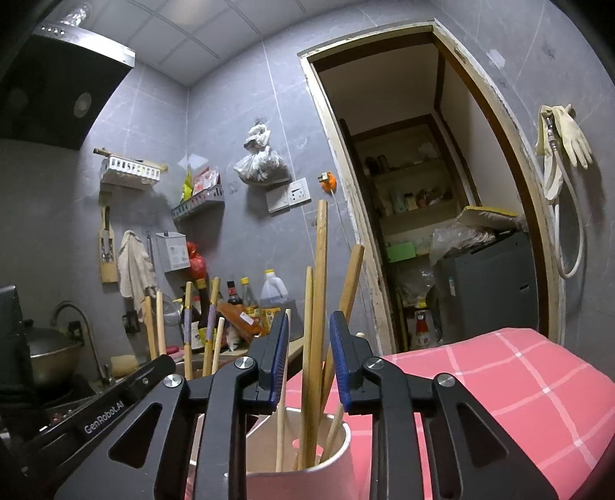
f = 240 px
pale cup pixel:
(338, 442)
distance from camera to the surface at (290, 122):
852 mm
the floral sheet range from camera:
floral sheet not visible
